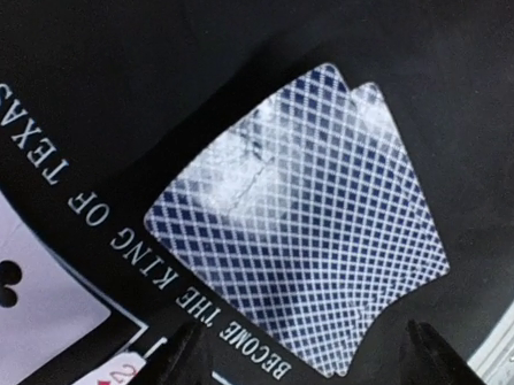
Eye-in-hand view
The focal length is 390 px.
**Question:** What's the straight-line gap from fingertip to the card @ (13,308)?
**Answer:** The Euclidean distance from the gripper fingertips to the card @ (13,308) is 80 millimeters.

